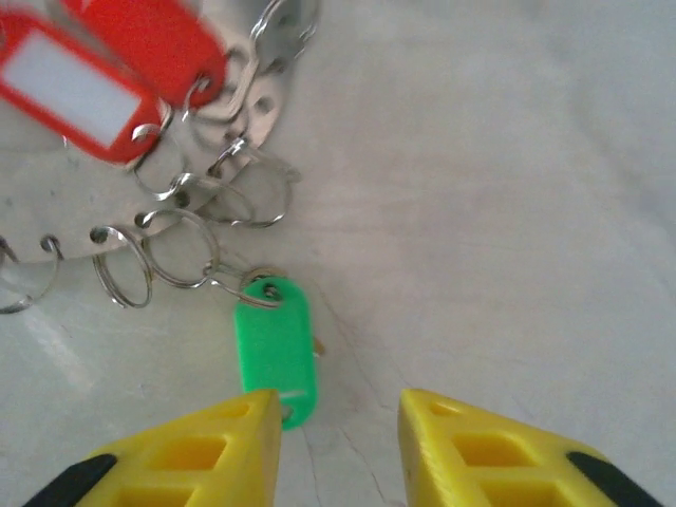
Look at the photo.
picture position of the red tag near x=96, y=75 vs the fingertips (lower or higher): higher
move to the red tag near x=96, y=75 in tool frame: 6.3 cm to the left, 6.7 cm up, 4.7 cm forward
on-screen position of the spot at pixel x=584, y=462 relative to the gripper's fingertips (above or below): below
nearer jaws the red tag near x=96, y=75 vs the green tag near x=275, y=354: the green tag
